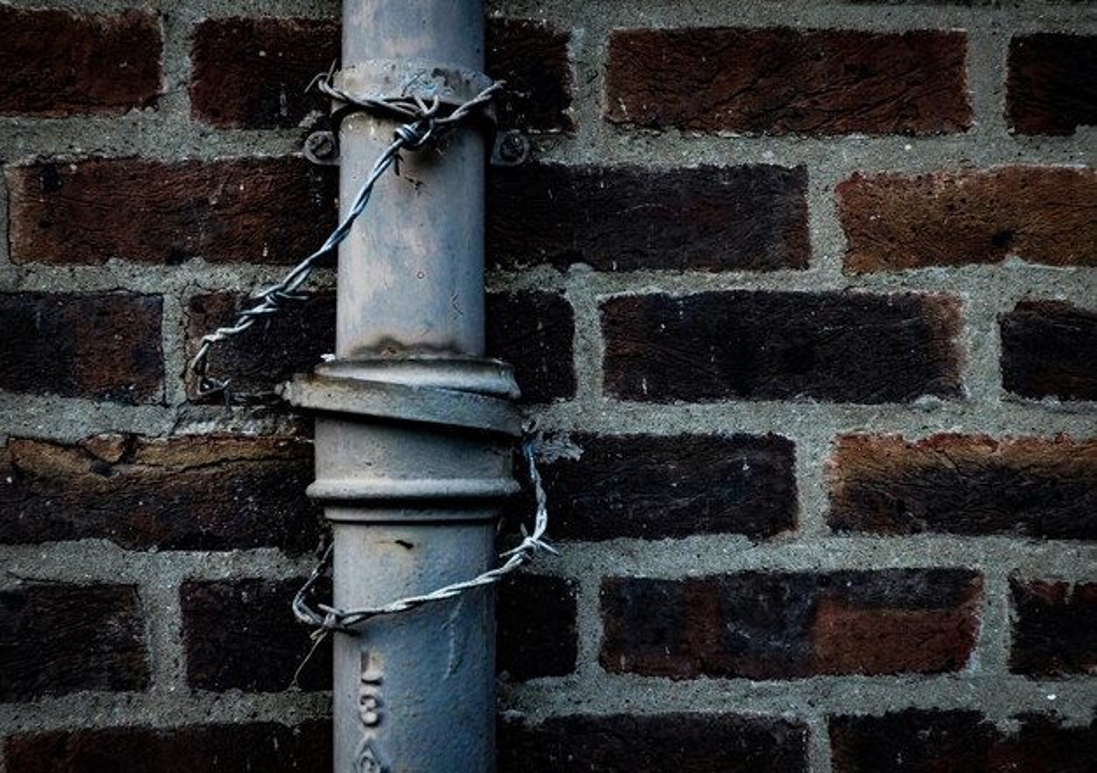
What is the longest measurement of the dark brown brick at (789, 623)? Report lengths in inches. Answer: 8.5 inches
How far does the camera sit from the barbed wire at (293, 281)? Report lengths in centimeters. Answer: 79.7 centimeters
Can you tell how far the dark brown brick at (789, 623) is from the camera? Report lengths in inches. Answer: 35.5 inches
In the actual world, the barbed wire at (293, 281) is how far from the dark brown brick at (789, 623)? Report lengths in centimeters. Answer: 35.2 centimeters
